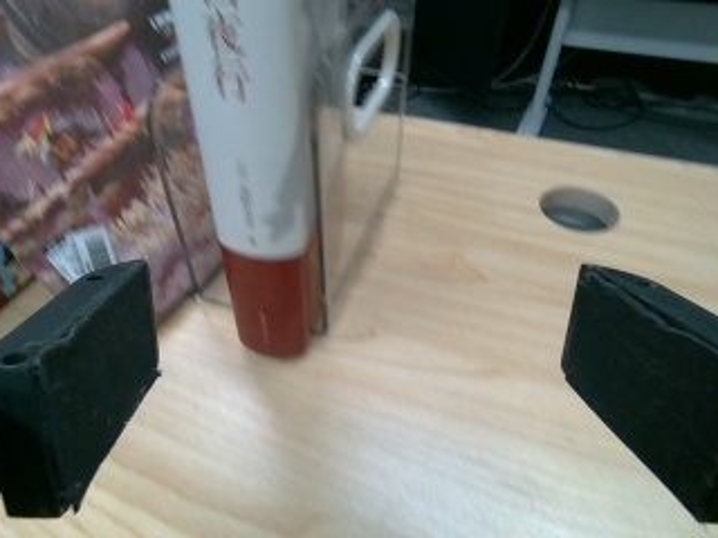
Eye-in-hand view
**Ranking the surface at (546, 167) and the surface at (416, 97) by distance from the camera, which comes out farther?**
The surface at (416, 97)

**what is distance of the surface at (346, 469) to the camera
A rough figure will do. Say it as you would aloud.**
Twenty-one centimetres

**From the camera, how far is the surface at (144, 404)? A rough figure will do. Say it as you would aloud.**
Twenty-three centimetres

